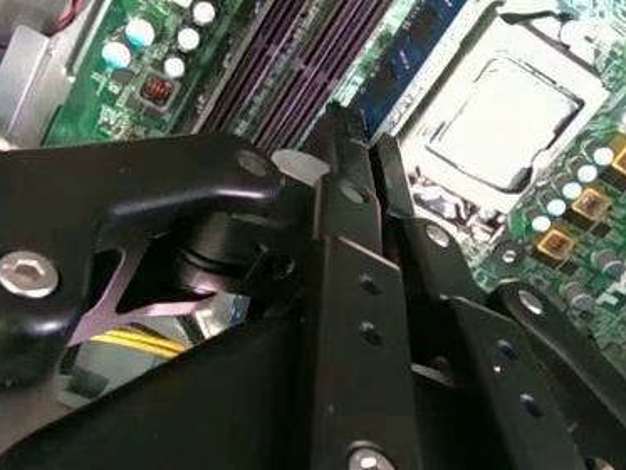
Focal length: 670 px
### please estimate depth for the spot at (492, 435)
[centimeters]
8 centimeters

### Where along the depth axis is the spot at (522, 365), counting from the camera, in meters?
0.10 meters

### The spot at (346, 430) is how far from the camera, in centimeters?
7 centimeters

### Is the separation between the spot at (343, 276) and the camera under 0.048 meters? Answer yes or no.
No

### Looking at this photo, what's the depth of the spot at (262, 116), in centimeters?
20 centimeters

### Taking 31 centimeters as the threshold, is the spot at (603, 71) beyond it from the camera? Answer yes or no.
No

